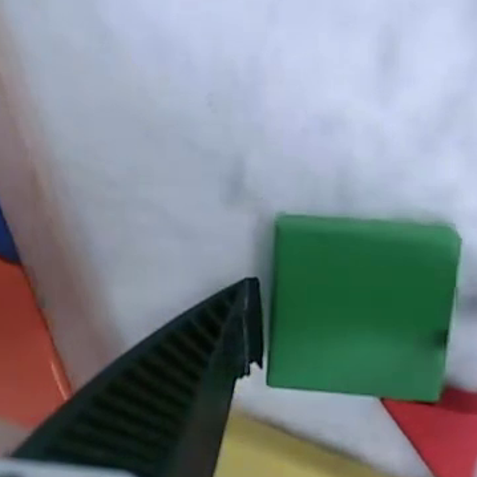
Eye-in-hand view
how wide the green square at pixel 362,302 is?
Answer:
roughly 3.6 centimeters
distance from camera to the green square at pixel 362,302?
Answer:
roughly 11.7 centimeters
